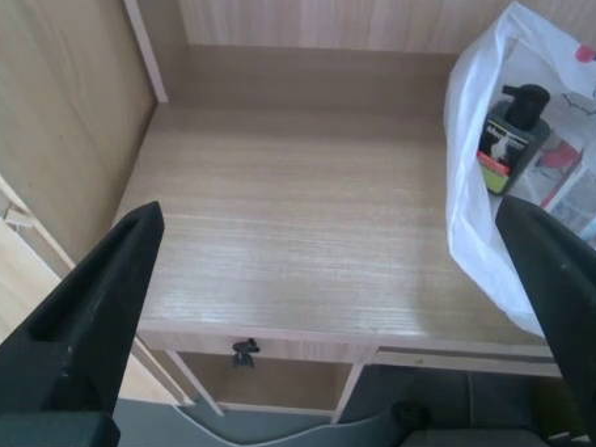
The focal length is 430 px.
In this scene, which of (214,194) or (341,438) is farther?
(341,438)

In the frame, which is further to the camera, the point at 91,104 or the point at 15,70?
the point at 91,104

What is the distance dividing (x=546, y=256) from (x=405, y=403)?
1.079 m

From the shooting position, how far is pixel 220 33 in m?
0.687

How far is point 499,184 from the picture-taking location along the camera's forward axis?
1.729 feet

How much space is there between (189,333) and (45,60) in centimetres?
31.3

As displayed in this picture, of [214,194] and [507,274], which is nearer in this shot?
[507,274]

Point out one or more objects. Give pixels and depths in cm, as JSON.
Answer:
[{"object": "bag", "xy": [474, 230], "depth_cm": 39.8}, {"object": "pump bottle", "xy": [514, 139], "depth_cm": 47.8}]

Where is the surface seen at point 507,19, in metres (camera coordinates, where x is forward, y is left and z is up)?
(0.490, -0.230, 0.225)

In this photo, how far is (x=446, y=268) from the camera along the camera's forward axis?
484 millimetres

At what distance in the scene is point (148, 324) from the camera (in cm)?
44.4

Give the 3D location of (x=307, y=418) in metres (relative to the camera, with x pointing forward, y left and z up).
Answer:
(1.048, -0.020, -0.473)

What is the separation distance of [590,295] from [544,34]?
0.515 m

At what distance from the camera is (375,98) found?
0.643 metres

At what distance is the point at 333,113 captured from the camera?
2.045ft

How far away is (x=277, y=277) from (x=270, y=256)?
0.088 ft

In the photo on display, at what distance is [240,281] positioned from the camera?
0.465m

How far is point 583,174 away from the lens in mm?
382
